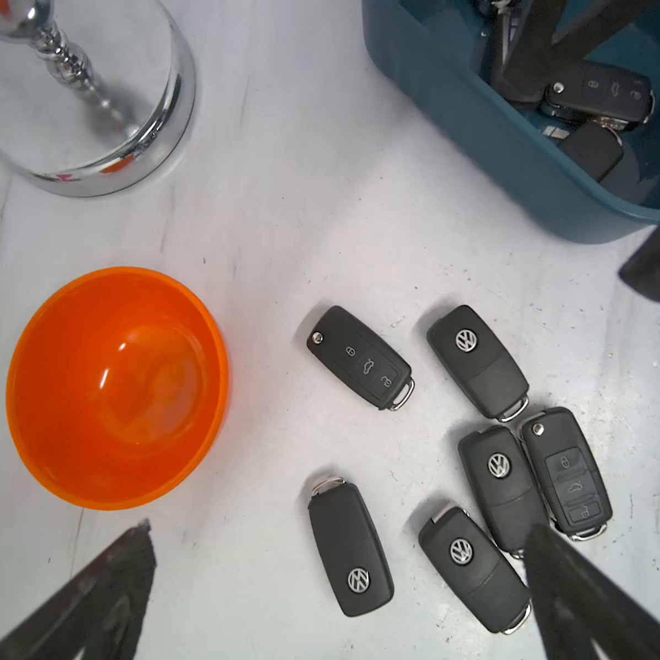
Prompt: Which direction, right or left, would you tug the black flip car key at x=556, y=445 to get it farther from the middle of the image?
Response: right

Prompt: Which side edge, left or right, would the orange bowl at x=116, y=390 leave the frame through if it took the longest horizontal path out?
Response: right

